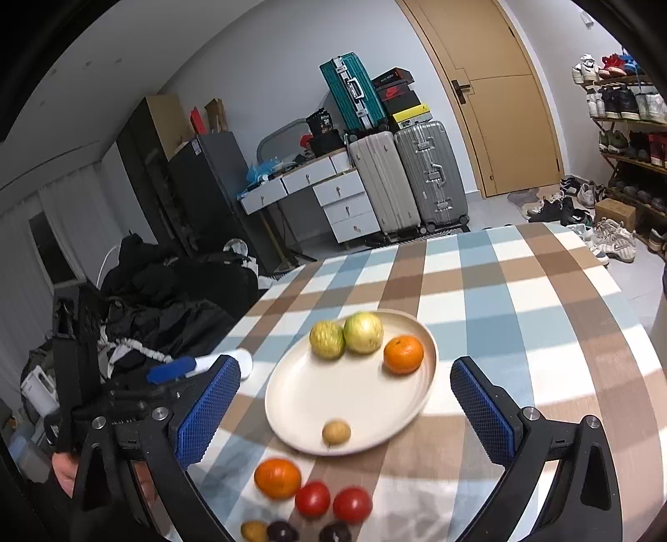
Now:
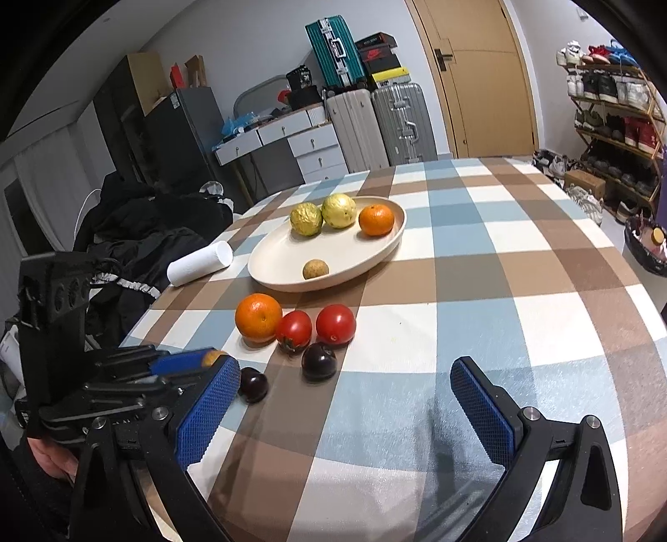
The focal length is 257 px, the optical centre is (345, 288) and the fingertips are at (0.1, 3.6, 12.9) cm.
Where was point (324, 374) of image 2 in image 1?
out of view
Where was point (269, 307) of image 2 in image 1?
[288, 474]
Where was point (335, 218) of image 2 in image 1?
[359, 346]
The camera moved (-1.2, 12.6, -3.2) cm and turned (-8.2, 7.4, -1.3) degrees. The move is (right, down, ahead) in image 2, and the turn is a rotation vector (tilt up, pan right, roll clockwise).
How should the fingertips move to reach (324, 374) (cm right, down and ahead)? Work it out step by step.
Same point in image 1: out of view, so can't triangulate
Depth by eye ≈ 18.1 cm
Right of the camera ≈ -1.5 cm
Down from the camera ≈ 6.3 cm
From the fingertips = (right, down, depth) − fingertips = (-1.5, 6.3, 18.1) − (0.1, 3.6, 12.9) = (-1.6, 2.7, 5.2) cm
If I closed now, would that point be between the fingertips? no
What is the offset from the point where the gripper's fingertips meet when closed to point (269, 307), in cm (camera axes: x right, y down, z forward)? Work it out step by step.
Same point in image 1: (288, 474)
Lens distortion: too large to triangulate
Depth by eye ≈ 22.8 cm
Right of the camera ≈ -7.0 cm
Down from the camera ≈ 1.7 cm
From the fingertips = (right, down, depth) − fingertips = (-7.0, 1.7, 22.8) − (0.1, 3.6, 12.9) = (-7.1, -1.9, 9.9) cm
If I closed now, would that point be between the fingertips? no
